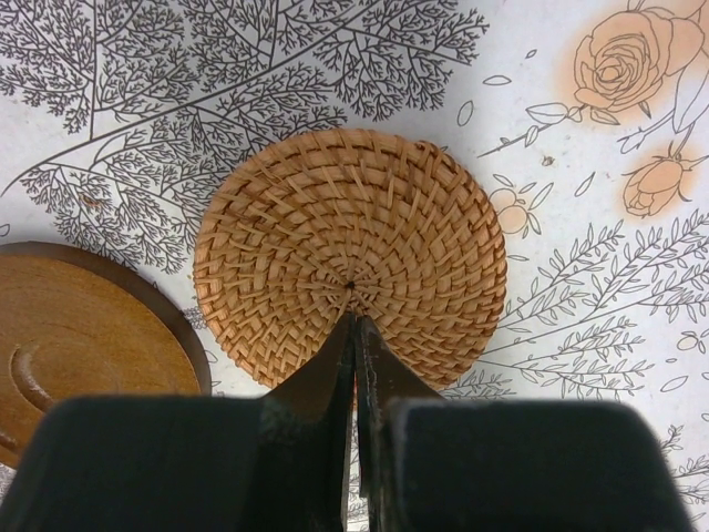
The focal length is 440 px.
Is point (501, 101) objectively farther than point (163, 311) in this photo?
No

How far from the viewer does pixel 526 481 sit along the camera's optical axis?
30 millimetres

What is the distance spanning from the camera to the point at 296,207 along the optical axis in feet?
0.449

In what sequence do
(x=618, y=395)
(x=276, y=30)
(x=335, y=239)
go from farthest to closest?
(x=618, y=395) → (x=335, y=239) → (x=276, y=30)

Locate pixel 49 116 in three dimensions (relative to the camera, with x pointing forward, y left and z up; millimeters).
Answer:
(132, 95, 47)

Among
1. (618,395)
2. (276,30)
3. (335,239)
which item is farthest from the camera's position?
(618,395)

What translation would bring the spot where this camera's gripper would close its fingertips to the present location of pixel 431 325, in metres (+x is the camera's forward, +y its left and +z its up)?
(0.003, -0.026, 0.000)

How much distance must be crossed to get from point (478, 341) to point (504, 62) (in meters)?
0.091

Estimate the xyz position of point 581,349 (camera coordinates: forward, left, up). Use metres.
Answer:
(0.161, -0.083, -0.029)

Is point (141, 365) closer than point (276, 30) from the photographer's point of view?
No

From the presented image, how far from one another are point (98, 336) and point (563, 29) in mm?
180

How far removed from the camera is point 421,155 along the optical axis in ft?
0.425

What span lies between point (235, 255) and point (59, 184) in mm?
62

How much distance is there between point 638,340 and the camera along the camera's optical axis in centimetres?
15.9

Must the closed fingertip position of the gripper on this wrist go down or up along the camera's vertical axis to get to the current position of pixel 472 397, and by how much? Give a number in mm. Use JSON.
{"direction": "down", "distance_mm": 32}

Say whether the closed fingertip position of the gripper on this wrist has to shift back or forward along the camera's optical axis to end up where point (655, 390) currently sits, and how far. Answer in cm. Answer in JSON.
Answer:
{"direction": "forward", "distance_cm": 1.9}

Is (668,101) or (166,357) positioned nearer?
(668,101)

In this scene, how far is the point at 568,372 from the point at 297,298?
0.107 metres

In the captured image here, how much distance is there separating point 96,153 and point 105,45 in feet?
0.105

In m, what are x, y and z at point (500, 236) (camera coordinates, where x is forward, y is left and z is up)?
(0.140, -0.046, 0.011)

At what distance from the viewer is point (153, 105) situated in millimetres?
130

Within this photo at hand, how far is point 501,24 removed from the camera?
11.8 centimetres

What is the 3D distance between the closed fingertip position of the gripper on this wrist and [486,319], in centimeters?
4.6

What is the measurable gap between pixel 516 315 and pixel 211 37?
0.436 ft

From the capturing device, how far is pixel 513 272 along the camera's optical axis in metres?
0.149

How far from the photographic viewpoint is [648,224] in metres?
0.140

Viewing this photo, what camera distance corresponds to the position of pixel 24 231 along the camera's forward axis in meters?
0.147
